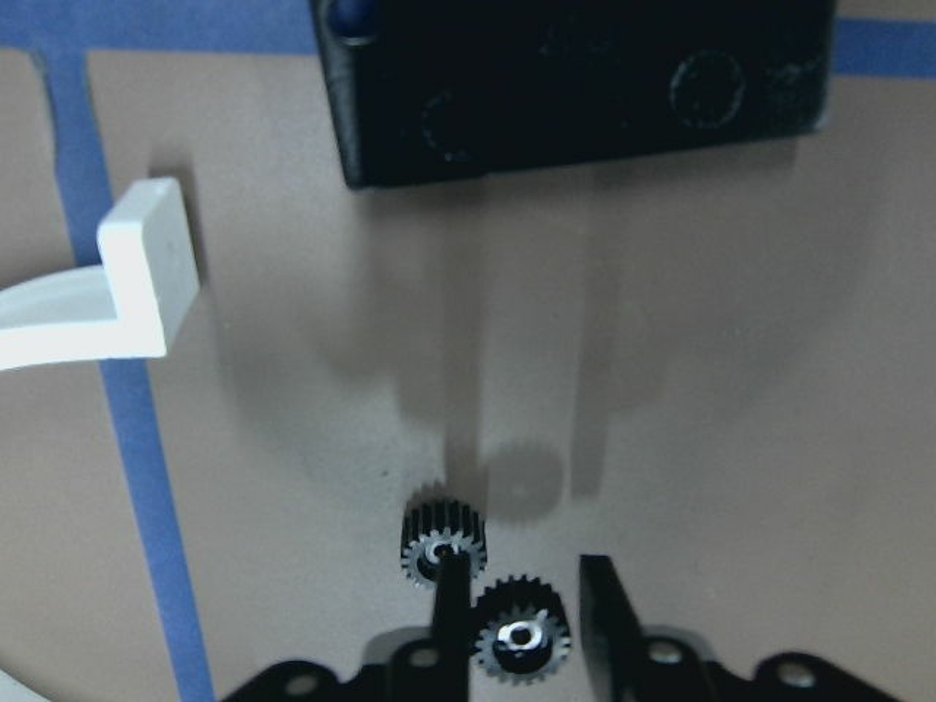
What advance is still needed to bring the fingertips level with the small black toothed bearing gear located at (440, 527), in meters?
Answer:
0.008 meters
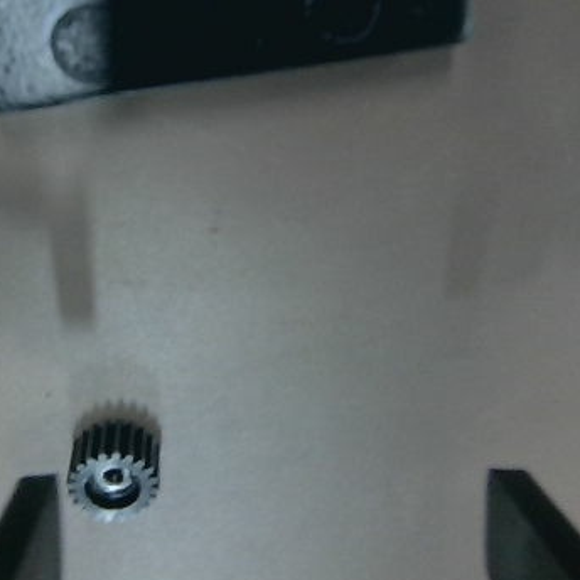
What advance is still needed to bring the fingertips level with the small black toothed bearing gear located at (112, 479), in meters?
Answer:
0.026 meters
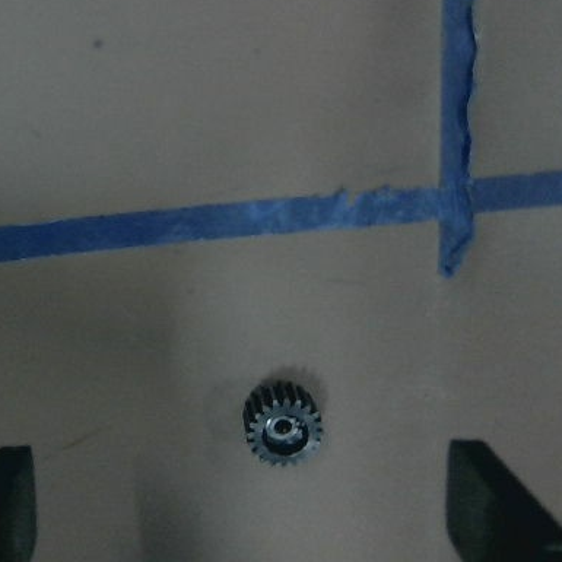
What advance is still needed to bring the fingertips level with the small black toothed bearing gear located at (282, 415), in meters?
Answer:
0.033 meters
